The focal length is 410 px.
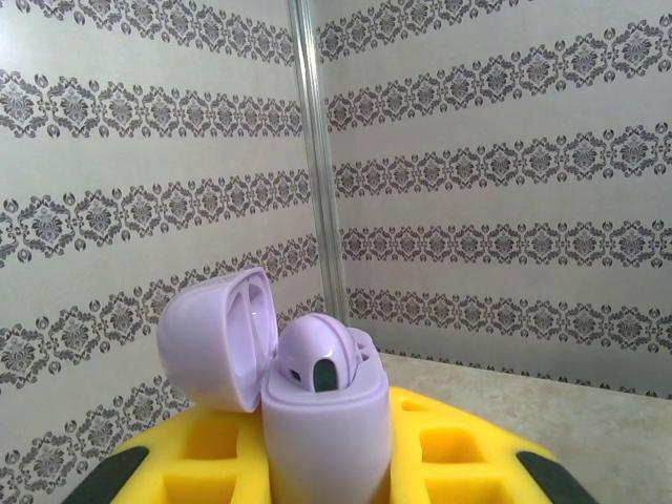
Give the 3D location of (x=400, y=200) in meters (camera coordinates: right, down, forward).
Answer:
(0.138, -0.107, 0.796)

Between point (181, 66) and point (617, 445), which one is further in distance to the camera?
point (181, 66)

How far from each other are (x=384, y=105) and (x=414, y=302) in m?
0.39

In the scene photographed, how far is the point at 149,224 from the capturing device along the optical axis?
577 millimetres

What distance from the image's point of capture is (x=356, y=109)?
0.80 metres

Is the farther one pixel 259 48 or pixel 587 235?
pixel 259 48

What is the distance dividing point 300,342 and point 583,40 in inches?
27.80

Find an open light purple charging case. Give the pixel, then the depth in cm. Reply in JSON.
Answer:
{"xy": [326, 431], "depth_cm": 5.7}

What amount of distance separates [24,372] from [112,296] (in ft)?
0.41

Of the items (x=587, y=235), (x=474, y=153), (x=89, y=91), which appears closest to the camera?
(x=89, y=91)

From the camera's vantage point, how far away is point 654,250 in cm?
58.8

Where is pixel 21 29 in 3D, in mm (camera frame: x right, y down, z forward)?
(-338, -248, 450)

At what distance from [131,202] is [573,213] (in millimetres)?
651

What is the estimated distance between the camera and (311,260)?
0.88 metres

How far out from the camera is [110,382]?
1.748ft

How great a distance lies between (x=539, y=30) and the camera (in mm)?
606

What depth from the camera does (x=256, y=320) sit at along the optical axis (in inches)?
3.19

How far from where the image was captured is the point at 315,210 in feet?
2.89
